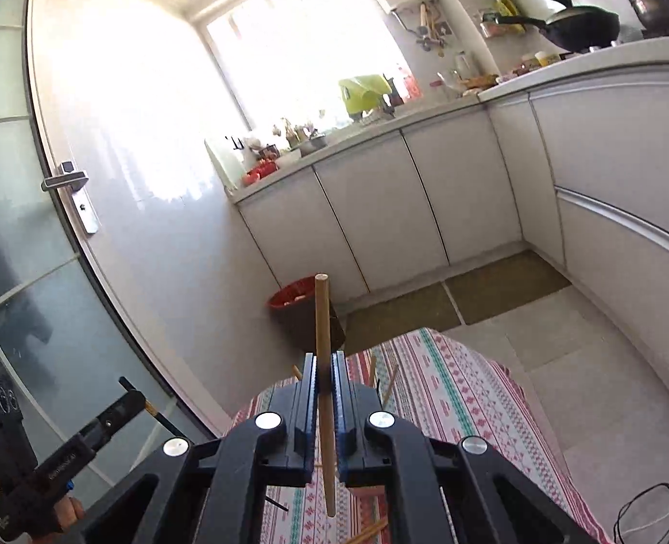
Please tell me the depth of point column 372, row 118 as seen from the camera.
152.9cm
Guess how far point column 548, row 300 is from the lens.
91.7cm
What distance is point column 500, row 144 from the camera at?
107.2cm
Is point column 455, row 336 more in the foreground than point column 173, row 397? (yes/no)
No
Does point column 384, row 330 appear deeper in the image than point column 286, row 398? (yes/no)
Yes
